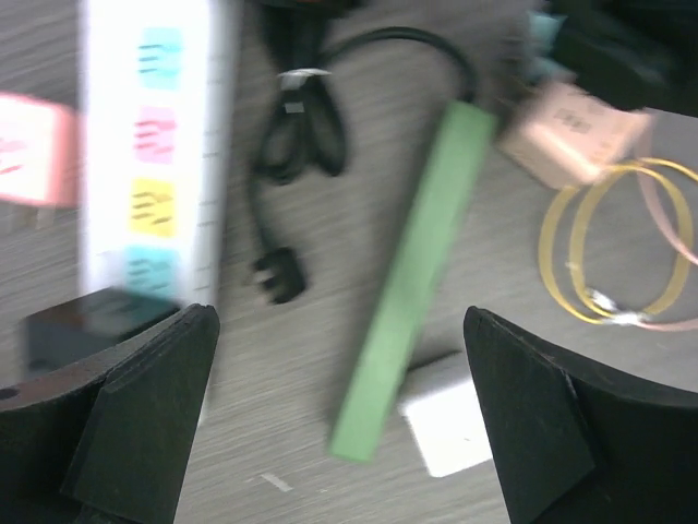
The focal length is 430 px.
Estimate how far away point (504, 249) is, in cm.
31.6
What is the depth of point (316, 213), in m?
0.311
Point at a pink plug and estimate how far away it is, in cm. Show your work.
Pixel: (33, 147)
Edges: (39, 99), (39, 205)
Span in the image = 205 - 99 = 106 px
Physical span ≈ 6.1 cm
Distance = focal length × physical span / span in the image = 430 × 6.1 / 106 = 24.7 cm
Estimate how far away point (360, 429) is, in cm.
28.1
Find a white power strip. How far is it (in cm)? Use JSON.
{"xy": [153, 153], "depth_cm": 24.4}
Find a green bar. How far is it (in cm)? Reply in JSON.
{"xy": [420, 262], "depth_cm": 26.9}
